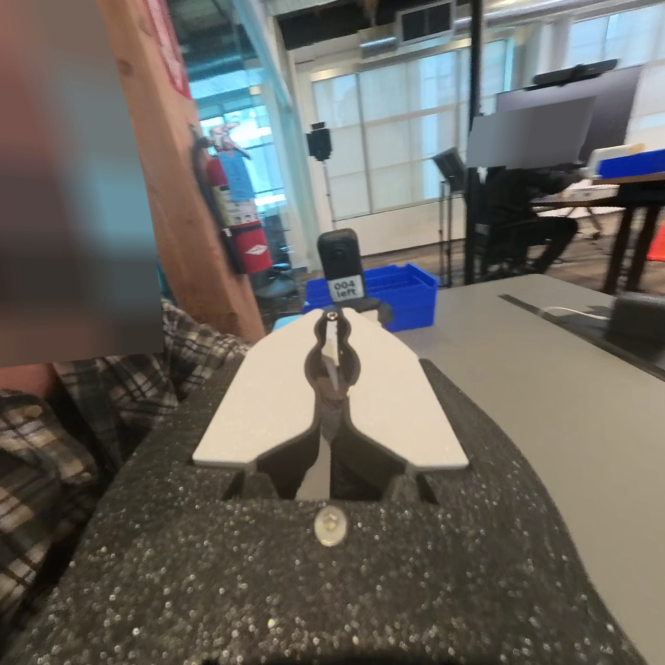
distance from the surface at (382,143) to the surface at (264,363) in cm? Tell me briefly.
The distance is about 562 centimetres.
Estimate depth: the surface at (263,58). In cm, please. Tell me briefly.
276 centimetres from the camera.
The surface at (623,1) — depth in cm? Tell me briefly.
It's roughly 353 centimetres from the lens.
What distance separates the surface at (531,225) from the camera in cm? Tell me briefly.
The camera is 209 centimetres from the surface at (531,225).
I need the actual distance from the surface at (584,72) to the surface at (531,225), not the on-screen one. In cm, please. Tell me briefly.
275 centimetres or so.
how far away is the surface at (382,143) from the camera in this shot
In cm, please. Tell me briefly.
Approximately 466 centimetres.
